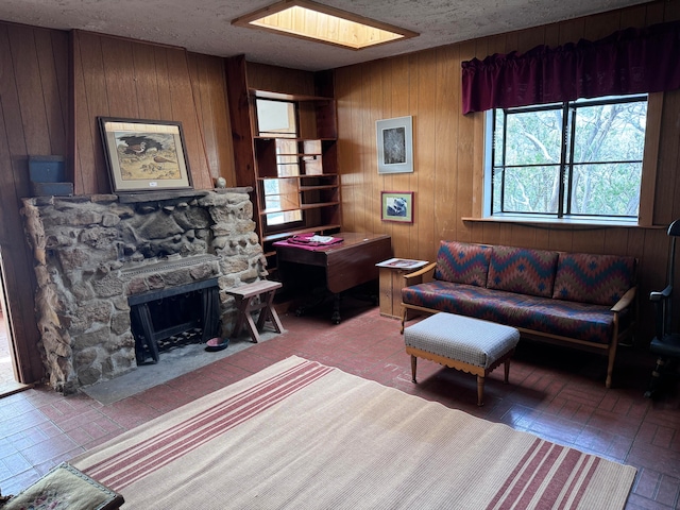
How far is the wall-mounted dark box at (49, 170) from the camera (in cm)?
313.7
